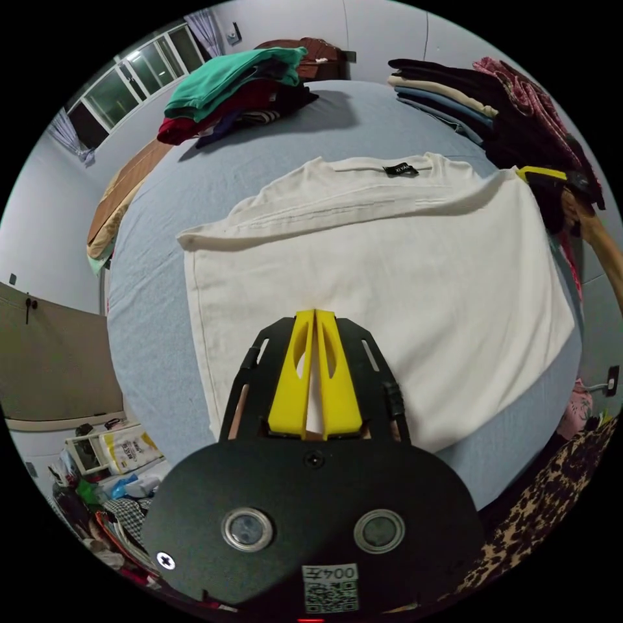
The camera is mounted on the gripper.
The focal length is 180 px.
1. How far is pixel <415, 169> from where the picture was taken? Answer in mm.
189 mm
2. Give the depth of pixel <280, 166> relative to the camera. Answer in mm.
218 mm
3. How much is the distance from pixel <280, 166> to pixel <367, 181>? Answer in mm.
134 mm
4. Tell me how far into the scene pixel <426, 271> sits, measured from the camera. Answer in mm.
162 mm
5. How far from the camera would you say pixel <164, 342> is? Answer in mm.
186 mm
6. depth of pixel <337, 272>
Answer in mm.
168 mm
